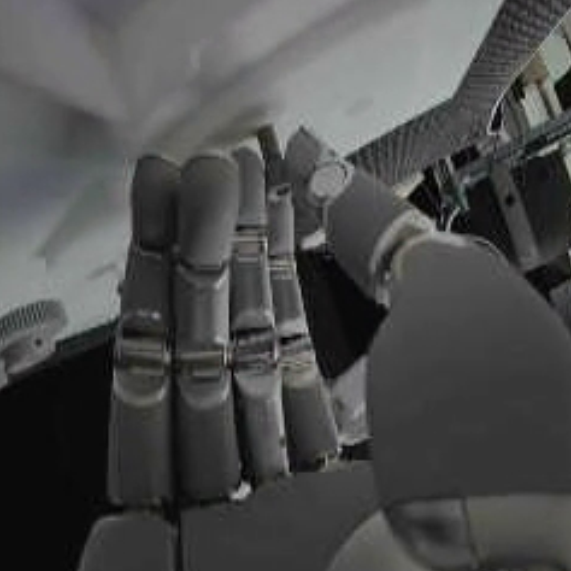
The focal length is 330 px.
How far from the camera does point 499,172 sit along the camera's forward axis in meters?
0.93

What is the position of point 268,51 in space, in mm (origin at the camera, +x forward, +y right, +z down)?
(85, -7, -54)

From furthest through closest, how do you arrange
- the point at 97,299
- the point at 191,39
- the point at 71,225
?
the point at 97,299, the point at 71,225, the point at 191,39

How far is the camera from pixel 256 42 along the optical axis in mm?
79

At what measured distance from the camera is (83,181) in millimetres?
96

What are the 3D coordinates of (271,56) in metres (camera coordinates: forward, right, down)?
(0.088, -0.006, -0.054)

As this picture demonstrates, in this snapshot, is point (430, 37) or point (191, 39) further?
point (430, 37)

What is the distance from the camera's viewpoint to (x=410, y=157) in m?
0.37

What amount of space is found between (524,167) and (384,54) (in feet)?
3.75

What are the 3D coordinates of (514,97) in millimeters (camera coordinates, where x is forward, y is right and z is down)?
(823, 741, -509)

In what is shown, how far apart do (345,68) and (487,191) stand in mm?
1172

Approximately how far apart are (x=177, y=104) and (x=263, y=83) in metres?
0.03

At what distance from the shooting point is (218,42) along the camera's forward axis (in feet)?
0.24

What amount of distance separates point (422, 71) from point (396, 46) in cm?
4.3

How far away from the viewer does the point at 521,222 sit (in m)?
0.92

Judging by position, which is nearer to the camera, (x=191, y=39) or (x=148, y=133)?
(x=191, y=39)

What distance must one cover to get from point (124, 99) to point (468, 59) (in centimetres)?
17.8

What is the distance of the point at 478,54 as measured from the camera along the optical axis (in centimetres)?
15.8

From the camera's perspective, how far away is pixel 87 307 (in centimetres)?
22.9

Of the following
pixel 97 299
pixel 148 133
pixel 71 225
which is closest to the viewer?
pixel 148 133

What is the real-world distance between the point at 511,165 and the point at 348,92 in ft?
3.66

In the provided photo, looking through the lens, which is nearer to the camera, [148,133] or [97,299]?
[148,133]

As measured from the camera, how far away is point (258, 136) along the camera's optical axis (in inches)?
5.00
